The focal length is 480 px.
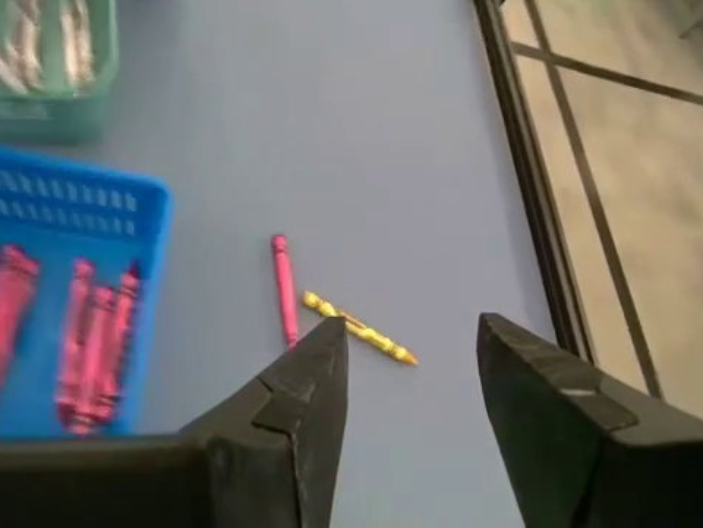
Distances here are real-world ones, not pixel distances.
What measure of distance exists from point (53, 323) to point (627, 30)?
3084mm

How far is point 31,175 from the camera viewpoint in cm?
24.1

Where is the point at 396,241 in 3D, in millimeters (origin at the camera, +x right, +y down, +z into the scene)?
(35, -18, 369)

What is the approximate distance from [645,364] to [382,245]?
5.516 ft

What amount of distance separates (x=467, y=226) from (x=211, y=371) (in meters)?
0.237

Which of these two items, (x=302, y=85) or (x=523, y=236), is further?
(x=523, y=236)

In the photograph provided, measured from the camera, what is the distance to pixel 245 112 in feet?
1.175

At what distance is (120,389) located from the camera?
25.7cm

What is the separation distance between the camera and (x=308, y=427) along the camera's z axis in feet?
0.231

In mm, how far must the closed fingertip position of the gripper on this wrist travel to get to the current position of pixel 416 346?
240

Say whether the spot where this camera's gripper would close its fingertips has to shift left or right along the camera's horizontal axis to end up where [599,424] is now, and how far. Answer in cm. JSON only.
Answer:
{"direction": "right", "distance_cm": 1.8}

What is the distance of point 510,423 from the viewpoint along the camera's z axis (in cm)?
8.6

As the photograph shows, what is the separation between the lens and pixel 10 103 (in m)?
0.250

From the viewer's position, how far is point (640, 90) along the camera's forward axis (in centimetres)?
233.8

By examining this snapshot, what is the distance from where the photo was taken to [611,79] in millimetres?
2263

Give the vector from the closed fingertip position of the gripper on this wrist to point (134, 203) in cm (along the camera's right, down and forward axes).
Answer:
(-13.3, -5.1, 15.4)

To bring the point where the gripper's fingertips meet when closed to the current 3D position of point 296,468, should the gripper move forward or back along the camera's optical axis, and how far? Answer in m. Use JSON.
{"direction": "back", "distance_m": 0.044}

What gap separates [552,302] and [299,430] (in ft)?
1.254

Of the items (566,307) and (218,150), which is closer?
(218,150)

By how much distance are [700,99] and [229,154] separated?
122.07 inches

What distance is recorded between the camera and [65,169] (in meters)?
0.238

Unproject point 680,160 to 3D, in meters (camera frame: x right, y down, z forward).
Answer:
(1.589, -0.498, 2.235)

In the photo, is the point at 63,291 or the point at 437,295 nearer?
the point at 63,291

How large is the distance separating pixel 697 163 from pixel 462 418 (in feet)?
8.601

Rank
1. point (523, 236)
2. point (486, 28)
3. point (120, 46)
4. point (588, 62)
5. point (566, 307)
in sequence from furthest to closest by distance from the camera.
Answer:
point (588, 62) > point (486, 28) > point (523, 236) > point (566, 307) > point (120, 46)

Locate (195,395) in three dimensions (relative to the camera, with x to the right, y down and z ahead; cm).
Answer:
(-9.0, 7.6, 27.6)

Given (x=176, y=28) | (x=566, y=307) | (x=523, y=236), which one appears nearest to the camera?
(x=176, y=28)
